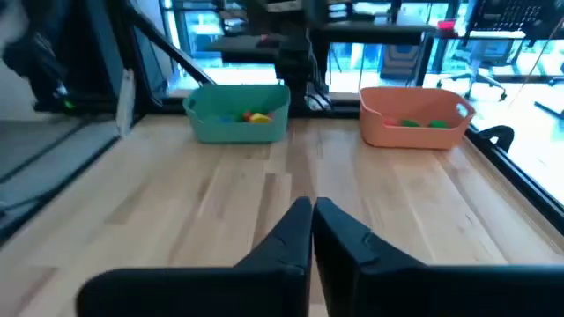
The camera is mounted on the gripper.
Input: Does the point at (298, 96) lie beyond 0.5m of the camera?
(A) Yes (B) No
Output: A
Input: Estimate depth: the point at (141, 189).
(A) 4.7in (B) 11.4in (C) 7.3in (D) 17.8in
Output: D
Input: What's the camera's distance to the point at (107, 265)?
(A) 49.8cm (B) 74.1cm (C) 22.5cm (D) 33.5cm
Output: D
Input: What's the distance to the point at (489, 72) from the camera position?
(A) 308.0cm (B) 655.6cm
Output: A
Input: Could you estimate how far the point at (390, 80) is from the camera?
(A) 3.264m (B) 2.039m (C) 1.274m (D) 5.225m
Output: A
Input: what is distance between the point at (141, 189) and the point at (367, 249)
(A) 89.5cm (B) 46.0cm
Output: B
